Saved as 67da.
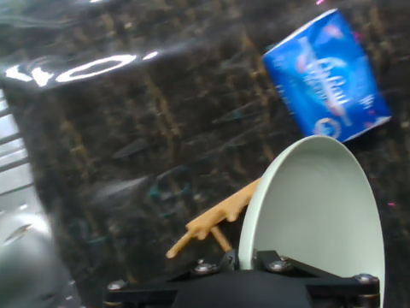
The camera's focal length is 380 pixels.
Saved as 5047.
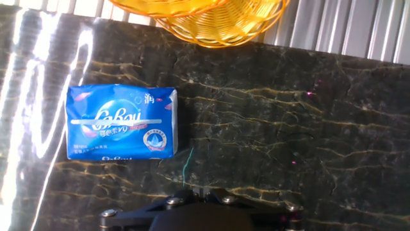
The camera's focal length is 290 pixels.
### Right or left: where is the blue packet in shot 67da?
Right.

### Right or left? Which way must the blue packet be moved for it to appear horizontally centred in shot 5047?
Right.

